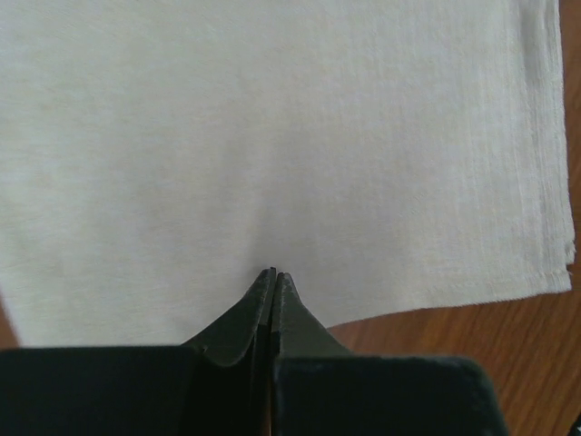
depth at the spot at x=9, y=161 (inches) = 5.8
deeper object, the spot at x=450, y=143 vs the spot at x=530, y=337 = spot at x=530, y=337
depth at the spot at x=311, y=232 (inches) = 6.1
the spot at x=196, y=263 depth from viewpoint (inches) = 6.2
